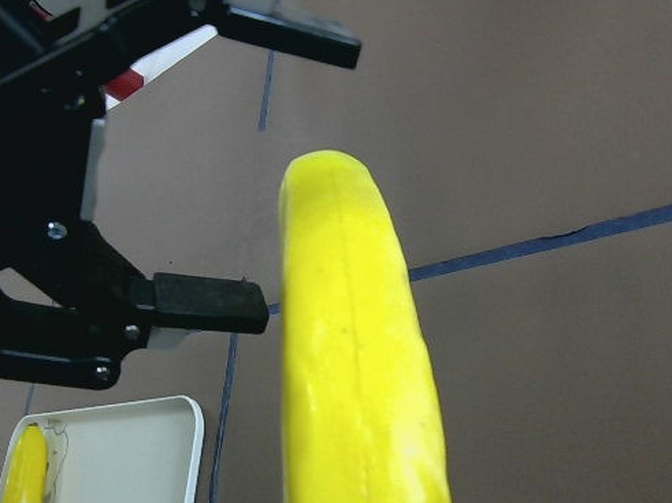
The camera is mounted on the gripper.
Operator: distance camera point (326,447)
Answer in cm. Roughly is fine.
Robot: 11 cm.
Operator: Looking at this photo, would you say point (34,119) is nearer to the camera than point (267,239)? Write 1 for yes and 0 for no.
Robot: 1
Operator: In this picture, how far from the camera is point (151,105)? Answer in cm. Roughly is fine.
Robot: 87 cm.
